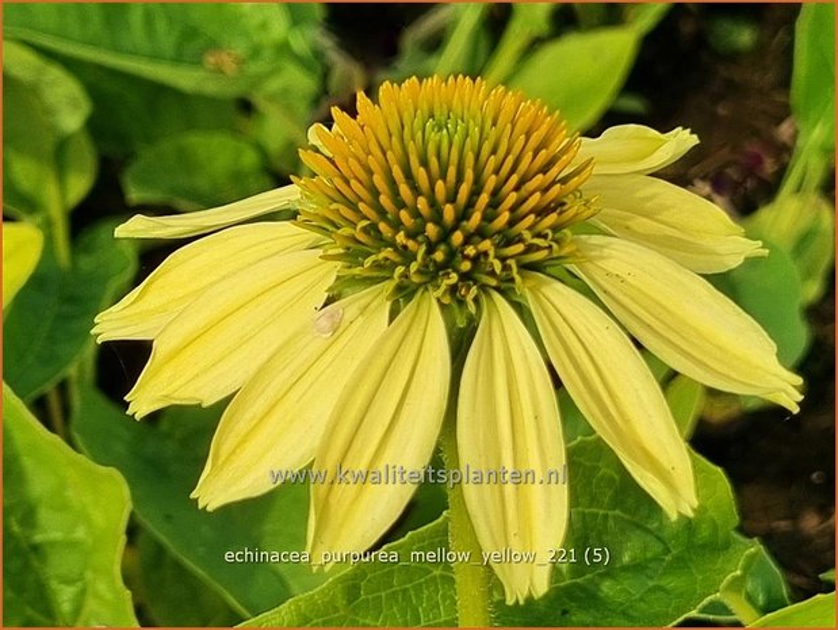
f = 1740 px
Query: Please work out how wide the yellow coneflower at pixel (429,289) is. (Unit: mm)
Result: 79 mm, roughly.
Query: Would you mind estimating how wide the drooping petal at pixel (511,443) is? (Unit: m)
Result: Around 0.012 m across.
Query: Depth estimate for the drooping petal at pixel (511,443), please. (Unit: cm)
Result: Close to 19.8 cm.
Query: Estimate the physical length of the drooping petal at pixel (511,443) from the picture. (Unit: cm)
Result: Approximately 3.5 cm.
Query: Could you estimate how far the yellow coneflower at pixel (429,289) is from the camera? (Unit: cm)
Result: Maybe 20.4 cm.
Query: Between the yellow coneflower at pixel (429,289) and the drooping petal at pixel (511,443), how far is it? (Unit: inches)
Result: About 0.8 in apart.
